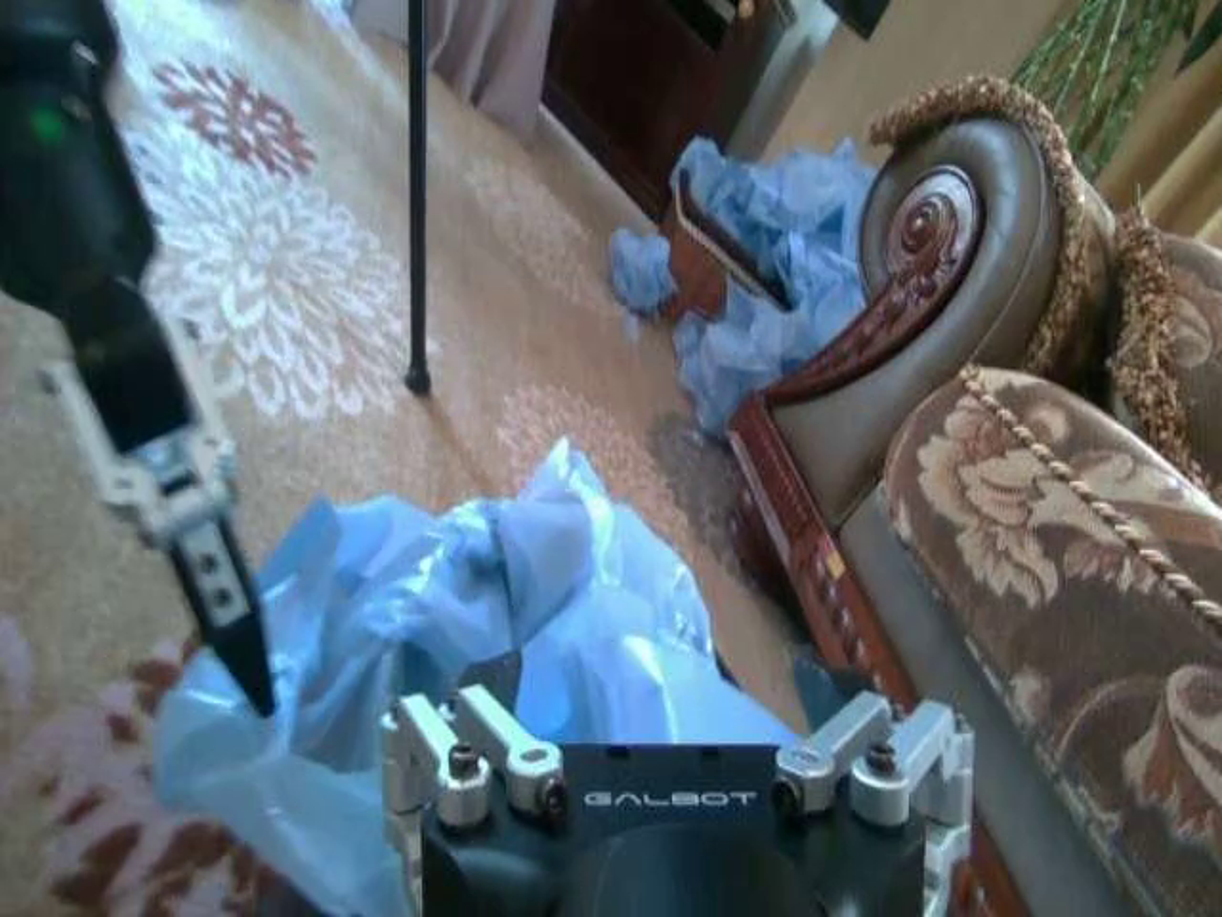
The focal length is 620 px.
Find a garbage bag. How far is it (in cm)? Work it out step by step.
Pixel: (642, 281)
Opposite edges: (610, 272), (669, 272)
Size in pixels = 669 - 610 = 59 px
True size ≈ 13.8 cm
Depth = focal length · true size / size in pixels = 620 · 13.8 / 59 = 145.0 cm
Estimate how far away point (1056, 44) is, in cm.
162.2
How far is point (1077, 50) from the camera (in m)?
1.592
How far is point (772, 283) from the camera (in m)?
1.451
